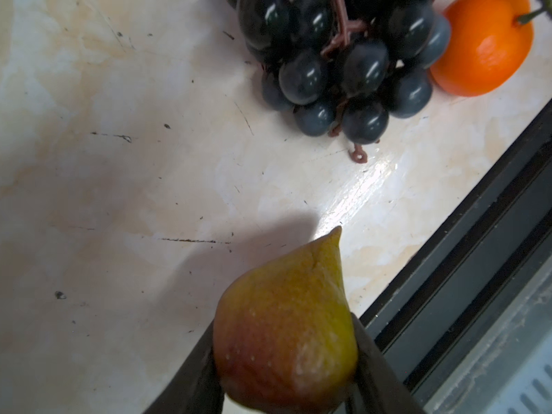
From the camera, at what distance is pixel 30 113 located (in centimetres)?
10.3

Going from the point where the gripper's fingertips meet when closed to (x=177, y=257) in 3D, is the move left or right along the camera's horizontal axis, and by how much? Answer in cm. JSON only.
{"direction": "left", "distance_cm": 5.0}

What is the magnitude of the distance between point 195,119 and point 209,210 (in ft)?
0.136

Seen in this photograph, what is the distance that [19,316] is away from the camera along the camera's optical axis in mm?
111

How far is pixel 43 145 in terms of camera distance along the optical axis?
105 millimetres

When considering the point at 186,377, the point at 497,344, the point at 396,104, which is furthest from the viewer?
the point at 497,344

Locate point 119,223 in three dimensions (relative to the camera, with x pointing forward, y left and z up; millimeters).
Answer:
(111, 74, -7)

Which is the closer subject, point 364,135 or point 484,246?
point 364,135

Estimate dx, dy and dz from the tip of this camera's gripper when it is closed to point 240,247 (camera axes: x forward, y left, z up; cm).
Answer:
(2.1, 2.0, 2.8)

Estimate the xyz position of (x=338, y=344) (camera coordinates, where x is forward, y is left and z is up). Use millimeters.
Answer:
(65, -18, -36)

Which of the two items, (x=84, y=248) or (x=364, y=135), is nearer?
(x=364, y=135)

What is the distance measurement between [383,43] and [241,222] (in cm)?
8.9

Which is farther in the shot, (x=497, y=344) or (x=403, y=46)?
(x=497, y=344)

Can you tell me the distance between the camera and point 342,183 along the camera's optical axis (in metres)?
0.121

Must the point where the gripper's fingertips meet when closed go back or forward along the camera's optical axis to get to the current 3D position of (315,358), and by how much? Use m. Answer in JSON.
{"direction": "back", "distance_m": 0.035}

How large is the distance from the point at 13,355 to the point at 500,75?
25.3 centimetres

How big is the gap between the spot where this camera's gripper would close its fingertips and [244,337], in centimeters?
3.5

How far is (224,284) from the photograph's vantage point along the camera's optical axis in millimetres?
119

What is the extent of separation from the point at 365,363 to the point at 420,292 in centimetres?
8.2

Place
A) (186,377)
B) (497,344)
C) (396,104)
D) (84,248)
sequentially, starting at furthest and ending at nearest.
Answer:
(497,344) → (84,248) → (396,104) → (186,377)

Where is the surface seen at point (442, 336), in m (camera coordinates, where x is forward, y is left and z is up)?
(0.136, -0.098, -0.071)

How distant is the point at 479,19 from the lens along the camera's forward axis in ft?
0.304

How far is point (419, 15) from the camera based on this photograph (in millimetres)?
73

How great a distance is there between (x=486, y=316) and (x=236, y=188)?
15.8cm

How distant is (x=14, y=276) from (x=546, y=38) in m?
0.299

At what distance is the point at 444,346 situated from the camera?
0.442ft

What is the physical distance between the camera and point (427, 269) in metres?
0.129
